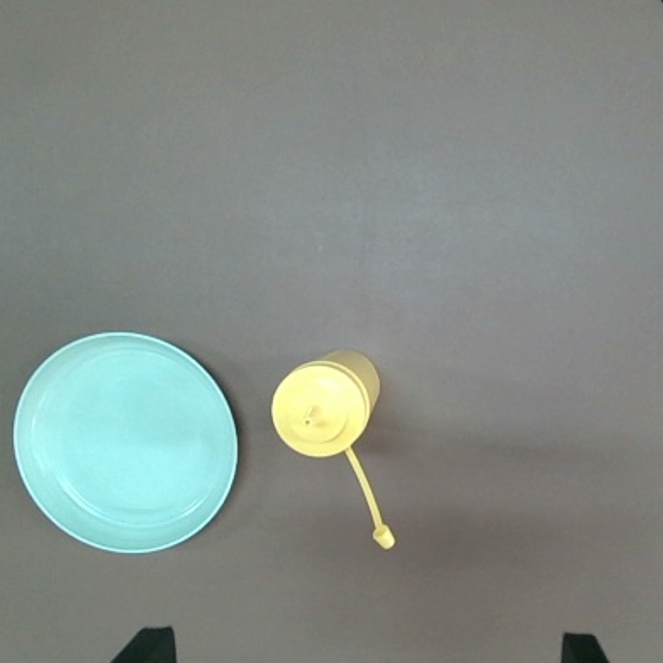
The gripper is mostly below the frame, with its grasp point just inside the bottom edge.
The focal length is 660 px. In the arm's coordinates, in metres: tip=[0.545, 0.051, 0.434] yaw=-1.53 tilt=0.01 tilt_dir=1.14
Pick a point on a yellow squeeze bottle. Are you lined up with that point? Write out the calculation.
Yellow squeeze bottle: pixel (324, 402)
Going straight down, the gripper lands at: (405, 422)
Gap right in the image ≈ -0.048 m
Gap up in the image ≈ 0.035 m
Image right, in the arm's axes = (cos(yaw), sin(yaw)) = (cos(-1.53), sin(-1.53)) = (0.041, -0.999)
Image up, in the arm's axes = (-sin(yaw), cos(yaw)) = (0.999, 0.041)
Move = gap right × image right + gap up × image up = -0.048 × (0.041, -0.999) + 0.035 × (0.999, 0.041) = (0.033, 0.049) m
Goal = tip + move = (0.545, 0.051) + (0.033, 0.049) = (0.578, 0.100) m
Distance to move = √(0.033² + 0.049²) = 0.059 m
Lined up (within 0.02 m)? 0.059 ≥ 0.02, so no
